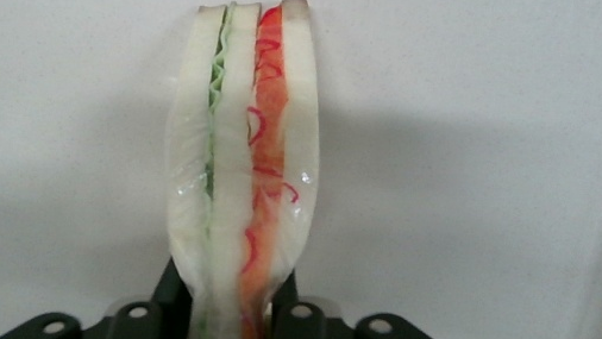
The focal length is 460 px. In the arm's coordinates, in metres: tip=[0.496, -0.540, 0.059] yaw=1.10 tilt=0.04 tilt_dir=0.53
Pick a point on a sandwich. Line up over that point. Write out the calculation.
Sandwich: pixel (244, 193)
Where the gripper would land: (234, 275)
Error right in the image ≈ 0.005 m
Error up in the image ≈ 0.037 m
Image right, in the arm's axes = (cos(yaw), sin(yaw)) = (cos(1.10), sin(1.10)) = (0.454, 0.891)
Image up, in the arm's axes = (-sin(yaw), cos(yaw)) = (-0.891, 0.454)
Move = error right × image right + error up × image up = 0.005 × (0.454, 0.891) + 0.037 × (-0.891, 0.454) = (-0.031, 0.021) m
Target = tip + move = (0.496, -0.540) + (-0.031, 0.021) = (0.465, -0.519) m
Length of the move = √((-0.031)² + 0.021²) = 0.037 m
Already lined up (within 0.02 m)? 0.037 ≥ 0.02, so no
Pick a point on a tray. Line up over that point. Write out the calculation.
Tray: pixel (478, 135)
Where the gripper would land: (234, 275)
Error right in the image ≈ 0.111 m
Error up in the image ≈ 0.037 m
Image right, in the arm's axes = (cos(yaw), sin(yaw)) = (cos(1.10), sin(1.10)) = (0.454, 0.891)
Image up, in the arm's axes = (-sin(yaw), cos(yaw)) = (-0.891, 0.454)
Move = error right × image right + error up × image up = 0.111 × (0.454, 0.891) + 0.037 × (-0.891, 0.454) = (0.017, 0.116) m
Target = tip + move = (0.496, -0.540) + (0.017, 0.116) = (0.513, -0.424) m
Length of the move = √(0.017² + 0.116²) = 0.117 m
Already lined up (within 0.02 m)? 0.117 ≥ 0.02, so no
